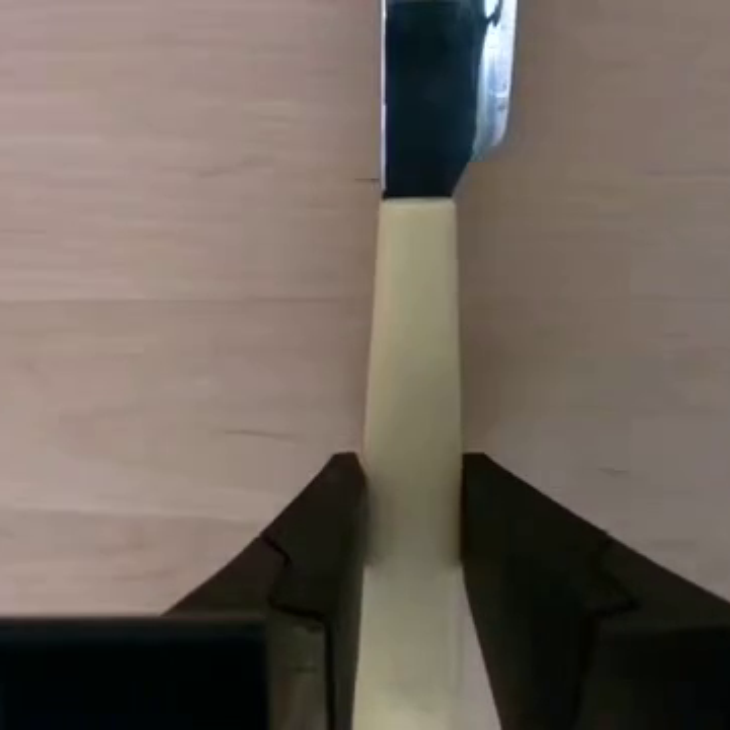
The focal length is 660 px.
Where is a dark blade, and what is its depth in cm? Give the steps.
Location: (430, 92)
Endpoints: (385, 98), (510, 100)
Apparent size = √((510 − 385)² + (100 − 98)²) = 125 px
Physical size ≈ 1.6 cm
Depth = focal length × physical size / apparent size = 660 × 1.6 / 125 = 8.4 cm
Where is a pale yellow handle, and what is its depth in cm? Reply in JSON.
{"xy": [414, 366], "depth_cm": 9.3}
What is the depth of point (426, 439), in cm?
9.5
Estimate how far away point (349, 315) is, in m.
0.11
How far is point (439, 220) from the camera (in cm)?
8.8
